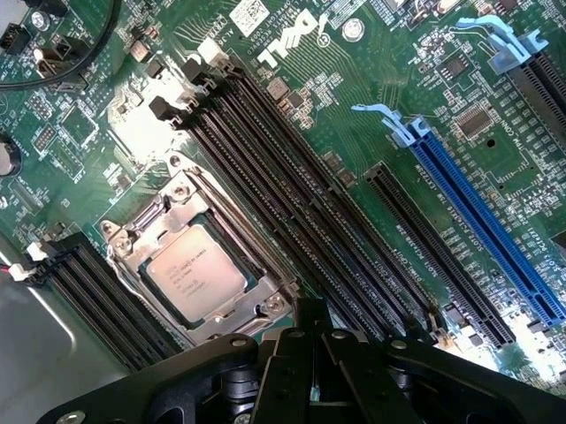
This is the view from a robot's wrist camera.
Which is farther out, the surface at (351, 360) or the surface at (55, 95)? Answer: the surface at (55, 95)
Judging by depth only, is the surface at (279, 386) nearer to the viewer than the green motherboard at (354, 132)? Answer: yes
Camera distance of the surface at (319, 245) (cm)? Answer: about 15.4 cm
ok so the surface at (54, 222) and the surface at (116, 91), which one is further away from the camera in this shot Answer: the surface at (54, 222)
